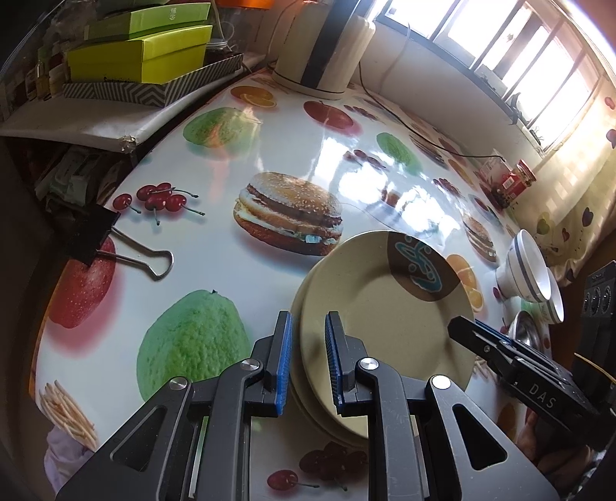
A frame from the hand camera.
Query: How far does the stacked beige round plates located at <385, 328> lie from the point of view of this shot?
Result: That's 14.7 centimeters.
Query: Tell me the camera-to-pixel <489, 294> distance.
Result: Looks like 24.7 centimeters.
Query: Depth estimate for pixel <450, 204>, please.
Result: 31.1 centimeters, roughly.
